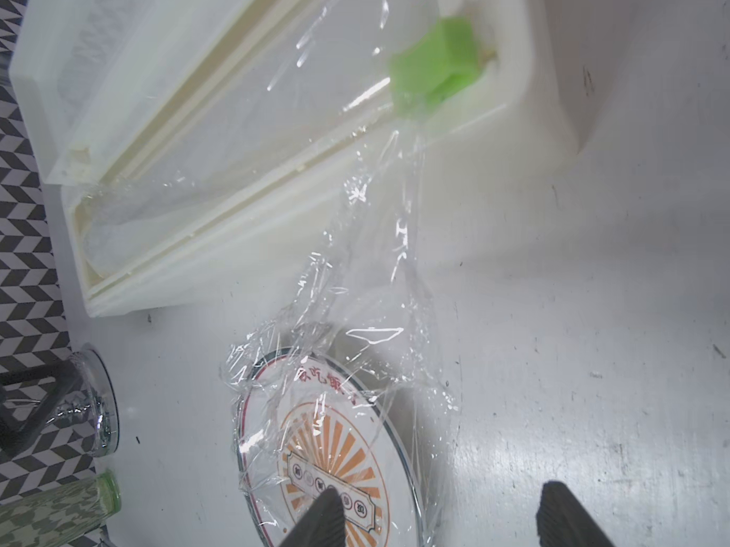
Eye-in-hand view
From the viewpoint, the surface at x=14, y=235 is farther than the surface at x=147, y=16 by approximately 48.7 cm.
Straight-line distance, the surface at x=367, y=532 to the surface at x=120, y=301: 20.3 cm.
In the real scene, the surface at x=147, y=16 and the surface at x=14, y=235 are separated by 68.1 cm, point to point.
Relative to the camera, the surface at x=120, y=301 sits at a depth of 23.9 cm.
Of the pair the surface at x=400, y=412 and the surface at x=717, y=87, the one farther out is the surface at x=400, y=412.
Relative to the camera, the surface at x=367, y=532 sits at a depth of 20.7 cm.
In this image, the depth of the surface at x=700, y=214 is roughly 11.4 cm.
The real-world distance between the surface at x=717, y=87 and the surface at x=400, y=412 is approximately 18.4 cm.
